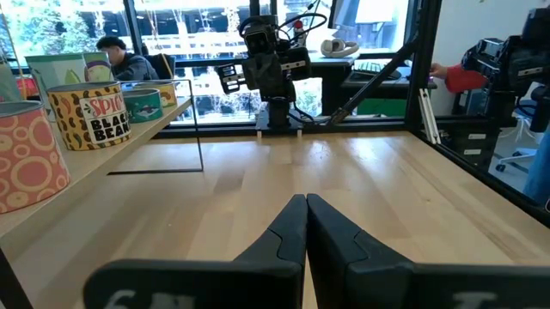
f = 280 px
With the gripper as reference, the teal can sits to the left.
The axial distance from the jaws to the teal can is 0.259 meters.
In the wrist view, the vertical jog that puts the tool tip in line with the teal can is 0.004 meters up.
